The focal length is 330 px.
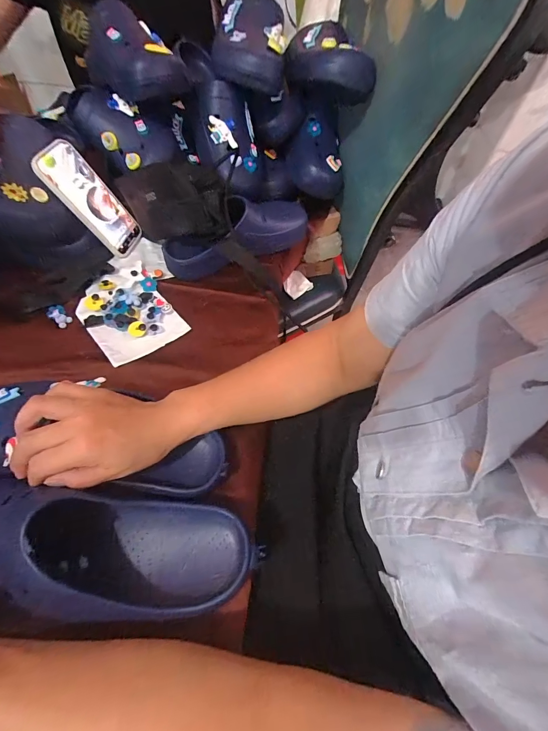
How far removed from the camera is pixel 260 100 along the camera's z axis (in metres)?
0.56

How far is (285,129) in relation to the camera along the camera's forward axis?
2.045 ft

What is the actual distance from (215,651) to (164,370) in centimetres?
30.4

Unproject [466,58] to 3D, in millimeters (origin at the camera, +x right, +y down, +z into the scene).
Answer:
(239, -381, 410)

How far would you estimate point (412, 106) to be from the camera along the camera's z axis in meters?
0.49

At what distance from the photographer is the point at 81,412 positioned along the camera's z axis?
29.3cm

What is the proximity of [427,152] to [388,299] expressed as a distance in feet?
1.20

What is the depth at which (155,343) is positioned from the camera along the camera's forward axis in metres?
0.47

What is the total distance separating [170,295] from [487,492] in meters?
0.48

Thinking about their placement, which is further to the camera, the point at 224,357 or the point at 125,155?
the point at 125,155

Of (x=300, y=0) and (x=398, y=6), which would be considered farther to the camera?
(x=300, y=0)

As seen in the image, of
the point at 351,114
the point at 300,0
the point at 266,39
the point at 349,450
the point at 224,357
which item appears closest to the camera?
the point at 349,450

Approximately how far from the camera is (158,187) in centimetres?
51.5

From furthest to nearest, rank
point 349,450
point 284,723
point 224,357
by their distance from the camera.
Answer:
point 224,357
point 349,450
point 284,723

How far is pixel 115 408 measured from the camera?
310 millimetres

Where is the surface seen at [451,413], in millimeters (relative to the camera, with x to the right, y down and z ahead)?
(120, 32, 224)

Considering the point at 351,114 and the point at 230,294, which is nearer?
the point at 230,294

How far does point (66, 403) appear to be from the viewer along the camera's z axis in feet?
0.98

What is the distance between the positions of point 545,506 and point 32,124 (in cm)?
68.4

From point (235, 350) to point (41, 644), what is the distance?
346mm

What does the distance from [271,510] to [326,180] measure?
595 millimetres

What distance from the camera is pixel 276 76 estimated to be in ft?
1.73

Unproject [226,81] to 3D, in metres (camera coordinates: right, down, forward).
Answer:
(-0.075, -0.444, 0.516)
